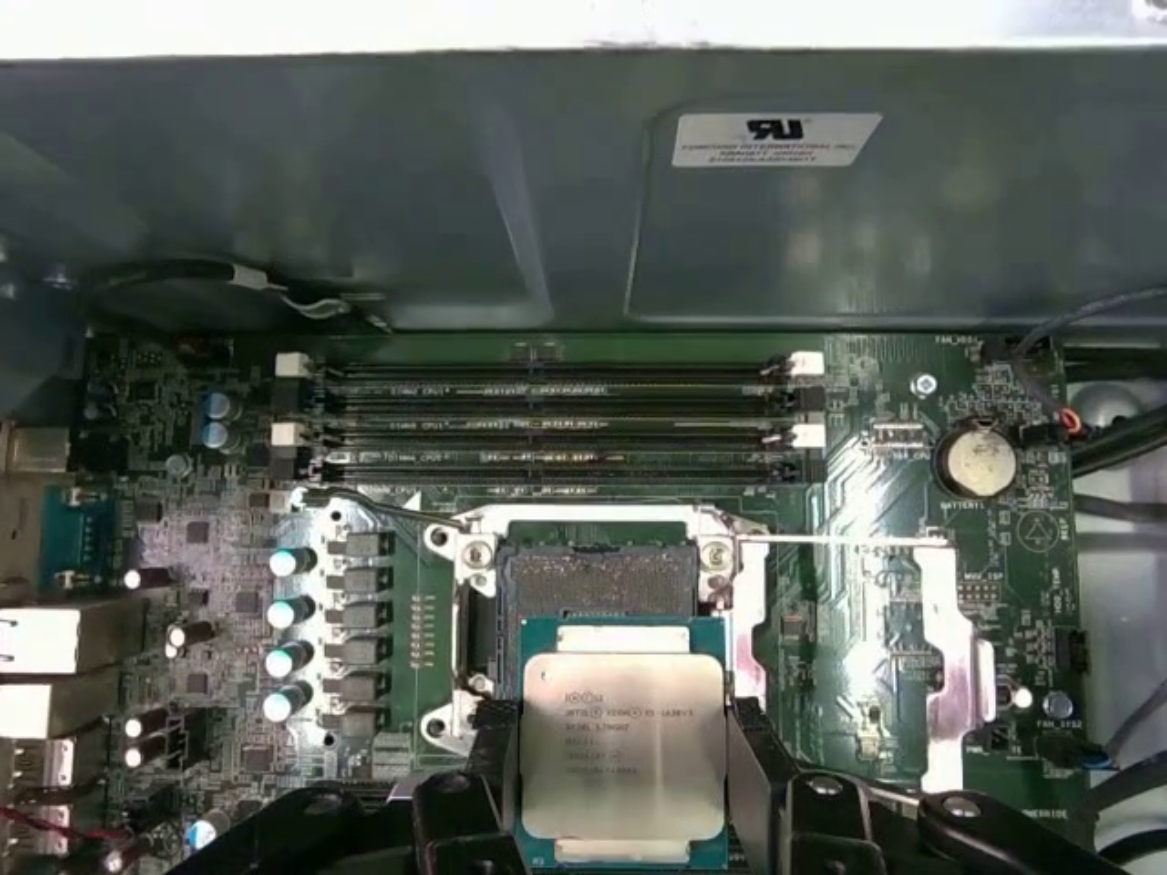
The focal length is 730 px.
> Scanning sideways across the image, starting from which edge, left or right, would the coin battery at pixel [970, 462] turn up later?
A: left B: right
A
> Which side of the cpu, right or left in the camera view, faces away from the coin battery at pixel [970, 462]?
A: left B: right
A
